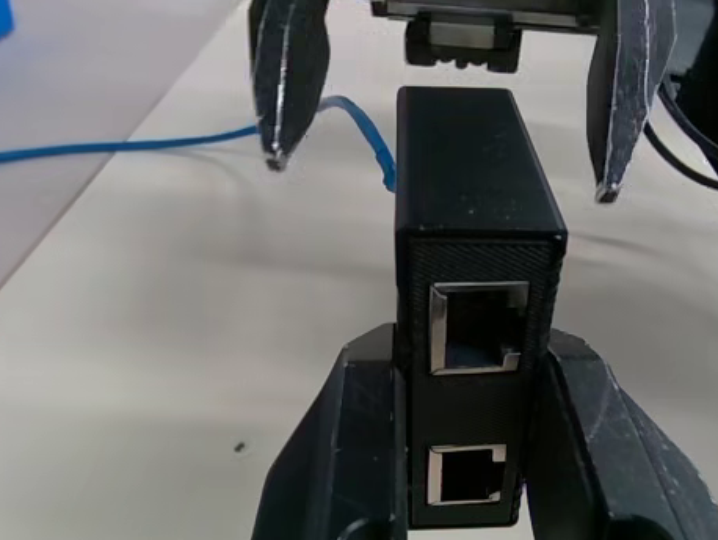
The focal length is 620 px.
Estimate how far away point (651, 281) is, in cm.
31.9
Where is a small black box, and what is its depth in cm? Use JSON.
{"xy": [480, 231], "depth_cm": 7.2}
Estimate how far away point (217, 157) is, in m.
0.36
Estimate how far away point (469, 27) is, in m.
0.17
